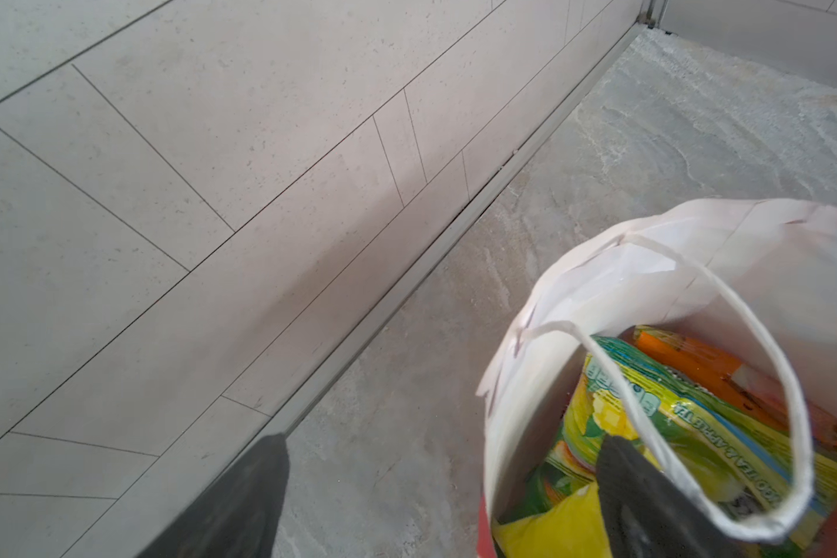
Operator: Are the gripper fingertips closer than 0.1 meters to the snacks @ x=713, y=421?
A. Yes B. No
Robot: B. No
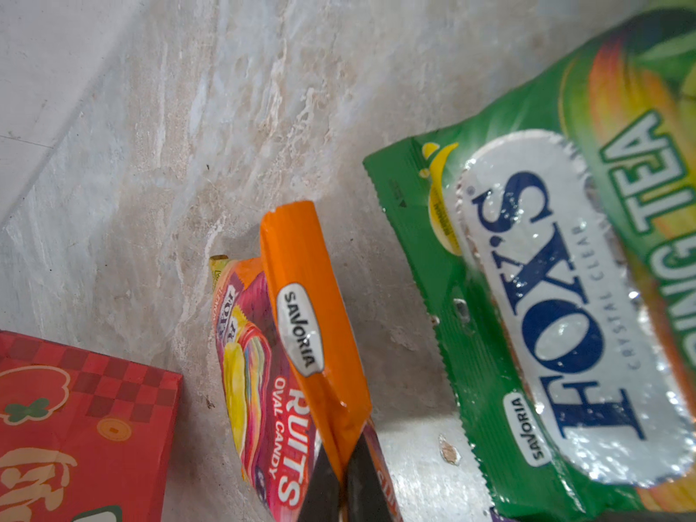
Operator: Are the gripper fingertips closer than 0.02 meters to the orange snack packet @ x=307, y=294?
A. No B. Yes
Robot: A. No
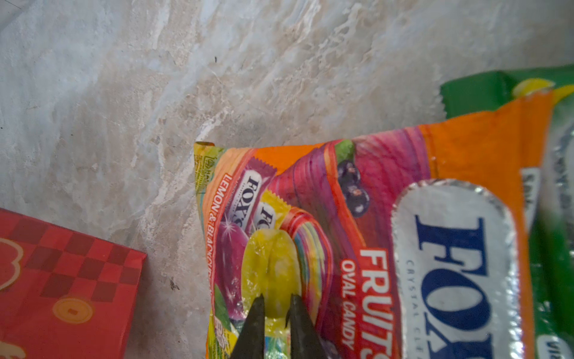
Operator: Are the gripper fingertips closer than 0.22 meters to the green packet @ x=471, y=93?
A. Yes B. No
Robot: A. Yes
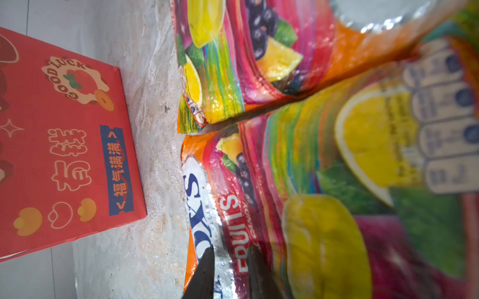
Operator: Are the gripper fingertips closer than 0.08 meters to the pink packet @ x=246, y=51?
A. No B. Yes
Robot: A. No
